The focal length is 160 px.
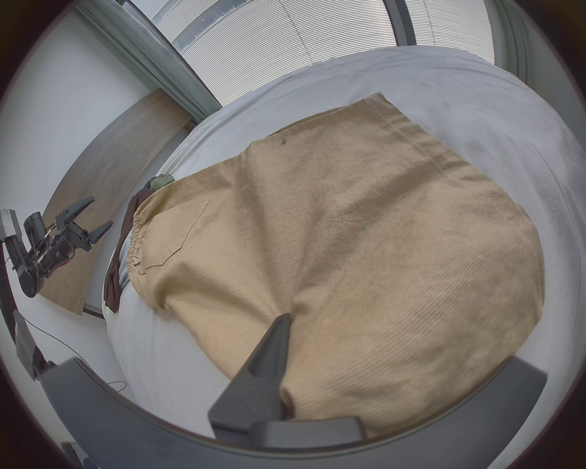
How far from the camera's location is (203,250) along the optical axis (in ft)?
0.552

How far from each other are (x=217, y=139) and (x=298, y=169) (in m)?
0.385

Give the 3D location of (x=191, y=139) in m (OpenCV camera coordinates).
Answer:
(-0.596, -0.559, 0.745)

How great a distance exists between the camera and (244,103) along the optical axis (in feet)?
1.829

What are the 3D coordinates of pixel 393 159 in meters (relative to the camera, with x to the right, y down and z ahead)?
(0.098, -0.073, 0.130)

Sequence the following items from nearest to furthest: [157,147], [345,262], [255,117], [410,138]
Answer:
[345,262] → [410,138] → [255,117] → [157,147]

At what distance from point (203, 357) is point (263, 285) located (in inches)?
3.63

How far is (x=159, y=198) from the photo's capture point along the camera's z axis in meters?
0.235

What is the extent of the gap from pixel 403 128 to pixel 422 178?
0.081 meters

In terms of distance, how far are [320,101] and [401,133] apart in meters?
0.177

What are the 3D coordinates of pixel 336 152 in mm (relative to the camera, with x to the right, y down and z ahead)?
(47, -89, 157)

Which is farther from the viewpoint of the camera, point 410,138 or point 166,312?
point 166,312

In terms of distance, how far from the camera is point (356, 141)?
0.155 metres

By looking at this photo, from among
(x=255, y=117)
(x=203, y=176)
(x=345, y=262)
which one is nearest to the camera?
(x=345, y=262)

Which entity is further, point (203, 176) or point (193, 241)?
point (203, 176)

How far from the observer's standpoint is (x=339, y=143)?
16.2 centimetres

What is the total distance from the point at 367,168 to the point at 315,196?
0.058 m

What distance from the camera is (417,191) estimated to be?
0.368 ft

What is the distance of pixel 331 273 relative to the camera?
0.373 ft

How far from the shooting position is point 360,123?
16.6 centimetres

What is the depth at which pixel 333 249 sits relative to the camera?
0.118 meters

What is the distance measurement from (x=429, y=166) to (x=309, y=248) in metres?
0.139

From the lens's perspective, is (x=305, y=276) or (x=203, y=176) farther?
(x=203, y=176)
